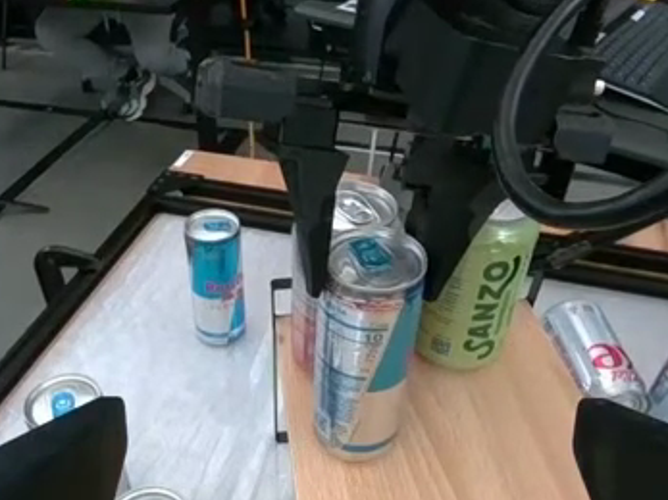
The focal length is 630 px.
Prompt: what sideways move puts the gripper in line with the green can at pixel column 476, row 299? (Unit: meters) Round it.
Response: 0.10 right

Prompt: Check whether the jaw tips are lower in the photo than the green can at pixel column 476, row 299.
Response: yes

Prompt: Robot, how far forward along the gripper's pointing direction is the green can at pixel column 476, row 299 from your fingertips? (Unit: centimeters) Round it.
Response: 26

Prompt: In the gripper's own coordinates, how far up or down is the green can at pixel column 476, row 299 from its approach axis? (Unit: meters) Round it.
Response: 0.07 down

